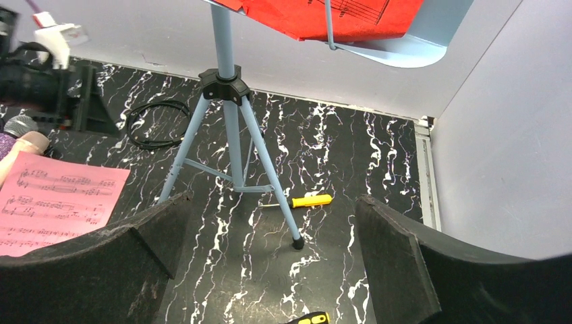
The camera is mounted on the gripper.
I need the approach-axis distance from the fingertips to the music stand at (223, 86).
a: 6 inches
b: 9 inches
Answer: b
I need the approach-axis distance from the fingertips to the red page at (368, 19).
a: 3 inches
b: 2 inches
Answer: a
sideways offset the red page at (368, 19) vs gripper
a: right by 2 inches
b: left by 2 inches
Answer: a
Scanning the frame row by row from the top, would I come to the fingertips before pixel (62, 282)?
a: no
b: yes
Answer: b
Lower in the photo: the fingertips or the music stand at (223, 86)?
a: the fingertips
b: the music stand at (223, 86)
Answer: a
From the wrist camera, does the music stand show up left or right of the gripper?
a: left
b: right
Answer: a
